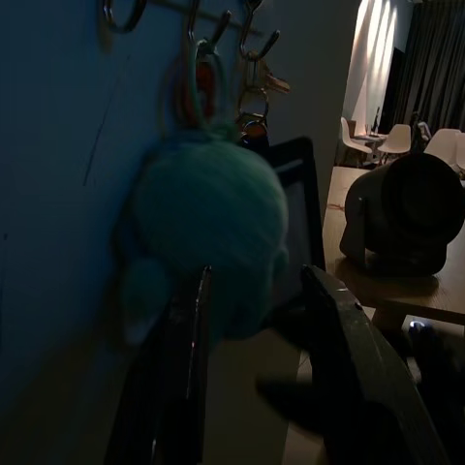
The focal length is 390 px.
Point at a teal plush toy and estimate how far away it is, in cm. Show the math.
Position in the image: (205, 203)
Edges: (116, 233), (285, 233)
Span in pixels = 285 - 116 = 169 px
Physical span ≈ 6.9 cm
Distance from the camera = focal length * physical span / span in pixels = 390 * 6.9 / 169 = 15.9 cm
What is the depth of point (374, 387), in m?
0.070
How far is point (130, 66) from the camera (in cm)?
14.4
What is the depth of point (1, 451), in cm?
13.6
